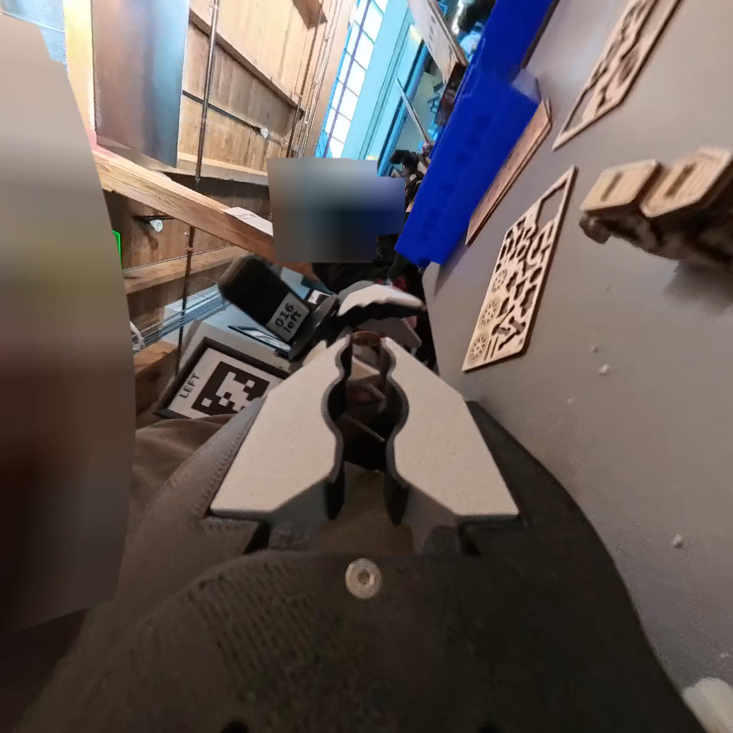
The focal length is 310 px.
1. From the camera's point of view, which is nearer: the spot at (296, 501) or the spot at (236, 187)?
spot at (296, 501)
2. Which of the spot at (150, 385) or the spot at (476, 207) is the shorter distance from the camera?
spot at (476, 207)
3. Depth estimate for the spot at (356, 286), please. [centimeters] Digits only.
26.2
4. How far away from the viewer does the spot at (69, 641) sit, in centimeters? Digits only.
17.7
